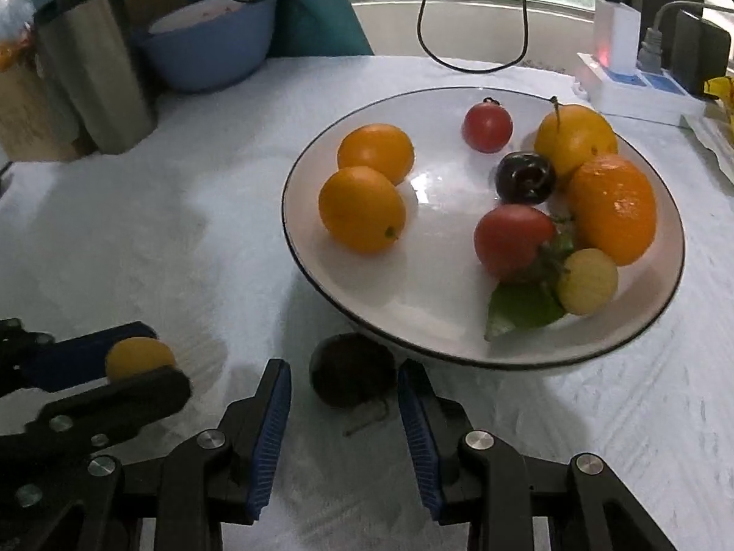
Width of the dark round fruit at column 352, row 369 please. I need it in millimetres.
Around 27 mm.
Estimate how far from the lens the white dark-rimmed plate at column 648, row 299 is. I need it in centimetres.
Around 9.8 cm.
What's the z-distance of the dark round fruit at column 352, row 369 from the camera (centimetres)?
Around 11.4 cm.
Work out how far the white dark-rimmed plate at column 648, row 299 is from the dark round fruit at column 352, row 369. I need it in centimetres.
Around 10.6 cm.
